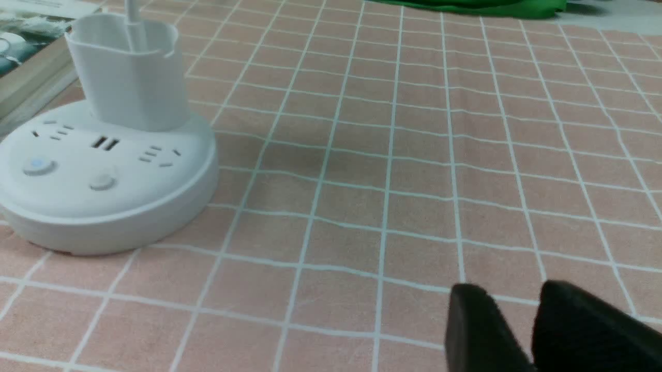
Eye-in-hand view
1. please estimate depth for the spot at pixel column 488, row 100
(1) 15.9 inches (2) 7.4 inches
1
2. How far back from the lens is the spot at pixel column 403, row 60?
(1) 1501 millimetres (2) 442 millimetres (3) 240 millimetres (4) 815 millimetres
2
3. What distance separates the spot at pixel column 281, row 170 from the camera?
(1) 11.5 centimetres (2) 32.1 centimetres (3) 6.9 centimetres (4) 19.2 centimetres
2
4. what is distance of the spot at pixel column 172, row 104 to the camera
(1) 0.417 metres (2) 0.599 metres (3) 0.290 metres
3
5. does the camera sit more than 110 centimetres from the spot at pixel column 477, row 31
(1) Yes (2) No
2
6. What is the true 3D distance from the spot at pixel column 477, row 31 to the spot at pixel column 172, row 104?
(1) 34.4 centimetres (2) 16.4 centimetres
1
